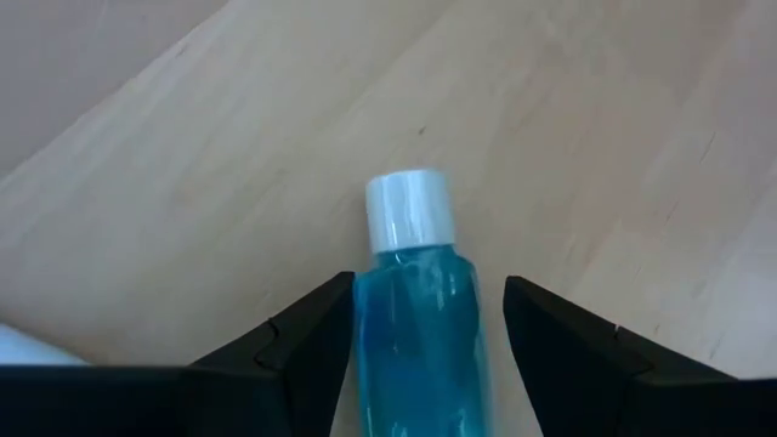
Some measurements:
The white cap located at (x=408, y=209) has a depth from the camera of 4 in.
